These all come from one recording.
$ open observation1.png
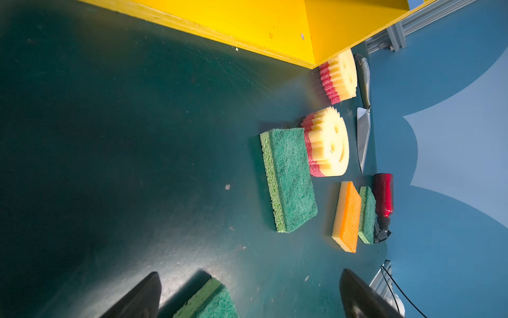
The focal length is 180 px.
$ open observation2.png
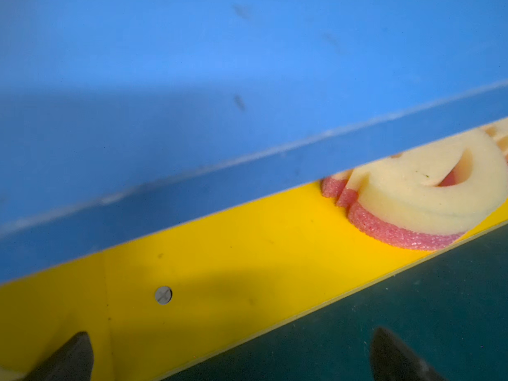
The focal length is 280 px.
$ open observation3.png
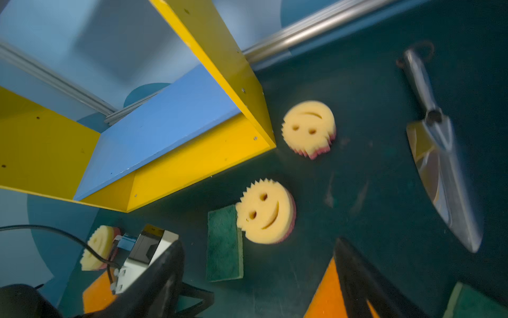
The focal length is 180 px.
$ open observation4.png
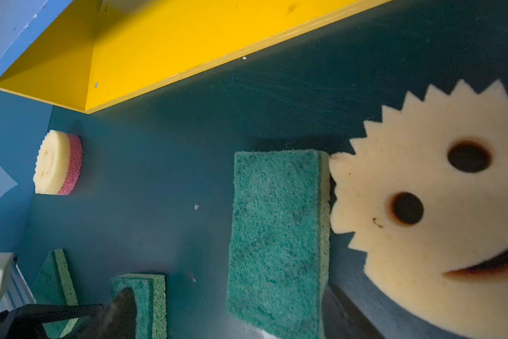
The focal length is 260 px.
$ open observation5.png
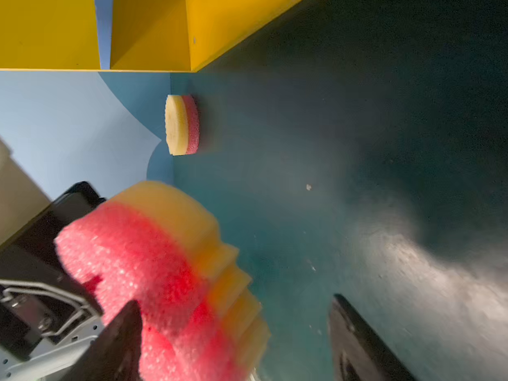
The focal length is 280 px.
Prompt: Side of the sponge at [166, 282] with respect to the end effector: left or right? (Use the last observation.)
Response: left

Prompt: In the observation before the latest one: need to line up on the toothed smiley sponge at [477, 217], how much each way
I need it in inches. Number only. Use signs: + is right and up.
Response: [+4.2, +0.5]

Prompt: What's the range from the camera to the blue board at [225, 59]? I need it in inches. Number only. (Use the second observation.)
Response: 2.5

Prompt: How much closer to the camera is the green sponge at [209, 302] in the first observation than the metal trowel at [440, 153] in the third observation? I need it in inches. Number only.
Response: 4.5

